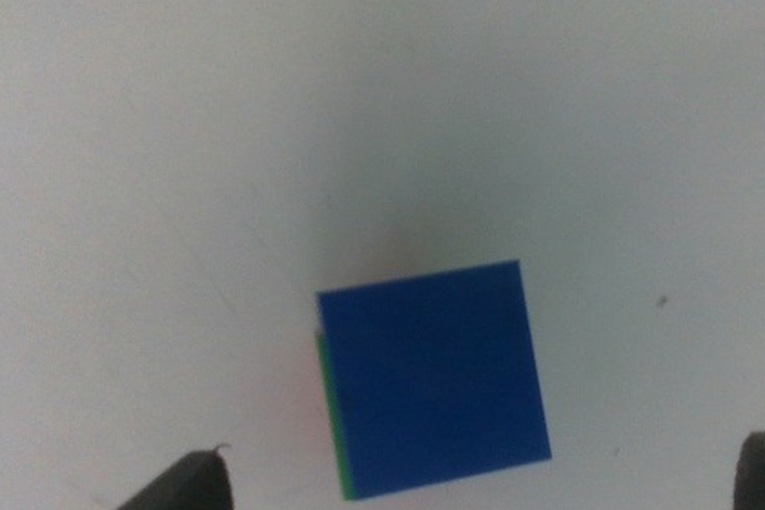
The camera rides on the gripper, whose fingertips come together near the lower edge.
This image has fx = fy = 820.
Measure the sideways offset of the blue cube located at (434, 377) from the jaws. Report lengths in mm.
Left by 9mm.
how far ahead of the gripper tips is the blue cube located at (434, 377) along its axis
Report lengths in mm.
~61mm.
